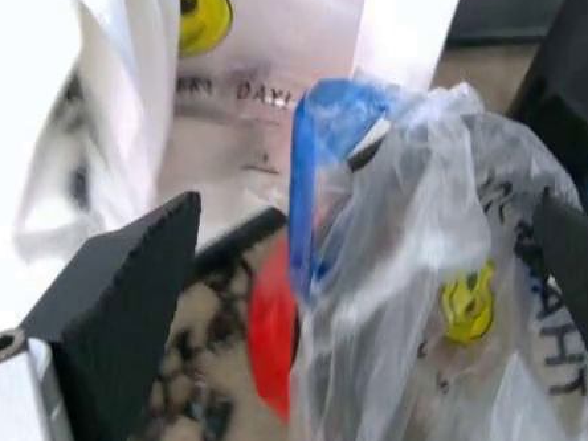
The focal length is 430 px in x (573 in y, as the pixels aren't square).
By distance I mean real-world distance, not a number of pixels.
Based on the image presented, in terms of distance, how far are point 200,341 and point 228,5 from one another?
368 mm

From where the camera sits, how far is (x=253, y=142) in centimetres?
44.8

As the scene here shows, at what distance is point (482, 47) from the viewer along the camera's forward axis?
1040 millimetres

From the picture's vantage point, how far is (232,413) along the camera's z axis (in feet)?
1.883

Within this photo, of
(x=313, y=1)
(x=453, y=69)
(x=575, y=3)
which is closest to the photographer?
(x=313, y=1)

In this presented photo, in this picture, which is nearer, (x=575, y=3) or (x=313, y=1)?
(x=313, y=1)

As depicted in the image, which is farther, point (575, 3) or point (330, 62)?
point (575, 3)

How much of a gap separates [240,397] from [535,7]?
3.412ft

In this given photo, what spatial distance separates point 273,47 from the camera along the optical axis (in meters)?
0.385

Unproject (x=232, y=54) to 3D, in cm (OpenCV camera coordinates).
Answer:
(-5.4, -11.1, 38.9)

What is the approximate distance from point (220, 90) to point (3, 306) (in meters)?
0.278

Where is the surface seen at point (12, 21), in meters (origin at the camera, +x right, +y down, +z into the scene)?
(-0.201, -0.107, 0.324)

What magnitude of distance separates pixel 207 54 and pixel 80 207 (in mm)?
158

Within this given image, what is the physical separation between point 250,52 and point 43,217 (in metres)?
0.207

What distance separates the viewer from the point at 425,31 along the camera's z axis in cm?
65.6

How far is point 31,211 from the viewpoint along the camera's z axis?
0.372 meters

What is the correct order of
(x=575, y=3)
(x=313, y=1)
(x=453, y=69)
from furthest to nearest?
1. (x=453, y=69)
2. (x=575, y=3)
3. (x=313, y=1)

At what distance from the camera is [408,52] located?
2.172 ft

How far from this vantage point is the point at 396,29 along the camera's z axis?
24.03 inches

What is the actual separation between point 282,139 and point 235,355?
26.8cm

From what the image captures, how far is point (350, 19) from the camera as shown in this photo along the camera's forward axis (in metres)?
0.357

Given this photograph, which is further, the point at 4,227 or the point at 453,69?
the point at 453,69

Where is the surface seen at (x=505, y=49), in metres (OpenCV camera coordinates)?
(0.542, -0.327, 1.053)
